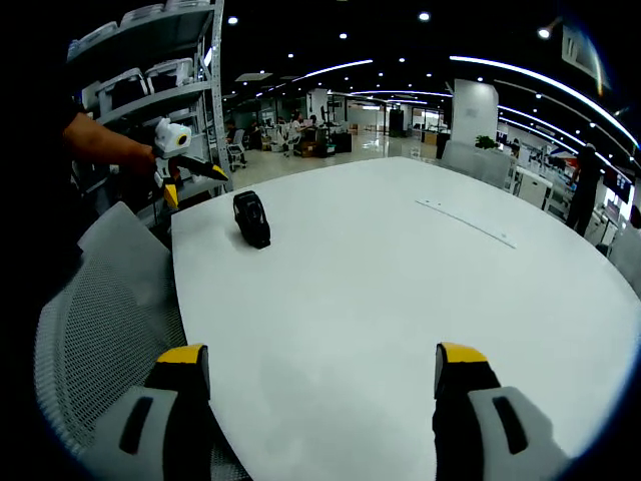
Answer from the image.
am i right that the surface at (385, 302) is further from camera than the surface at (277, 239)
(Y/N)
N.
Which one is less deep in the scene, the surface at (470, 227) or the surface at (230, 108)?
The surface at (470, 227).
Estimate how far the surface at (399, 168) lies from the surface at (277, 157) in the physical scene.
4.521 meters.
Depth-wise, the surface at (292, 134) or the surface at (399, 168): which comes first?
The surface at (399, 168).
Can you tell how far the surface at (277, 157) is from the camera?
4.706 meters.
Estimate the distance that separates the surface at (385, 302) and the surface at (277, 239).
0.225 meters.
